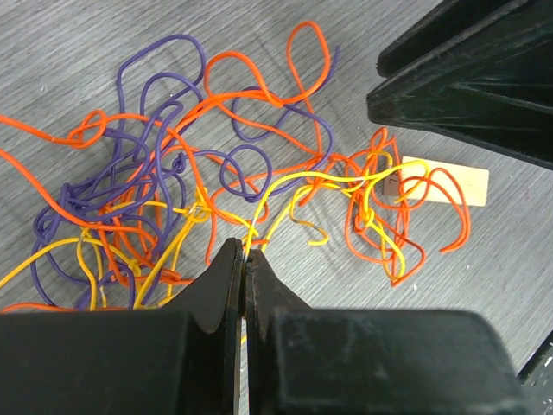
Q: Guess how far pixel (56, 187) is from the lens. Answer in cm.
A: around 16.0 cm
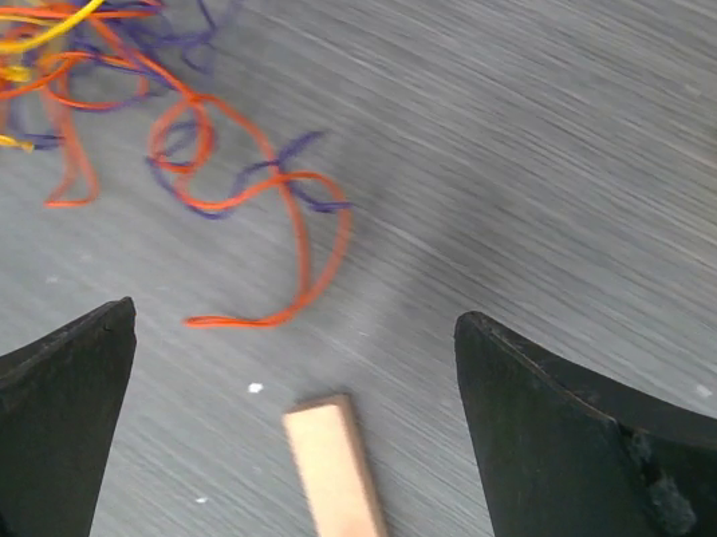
Q: Guess how far pixel (552, 311) is from the lens. Answer in cm.
A: around 22.9 cm
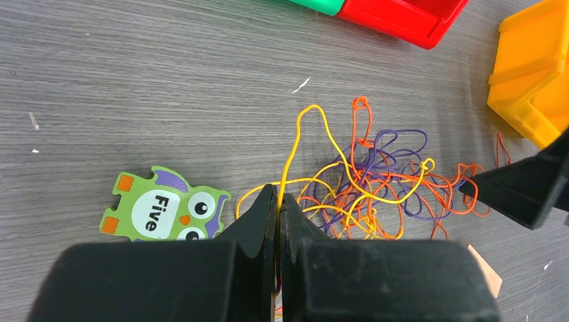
Q: Guess how far pixel (536, 157) is from the lens. Answer in cm.
A: around 25.1 cm
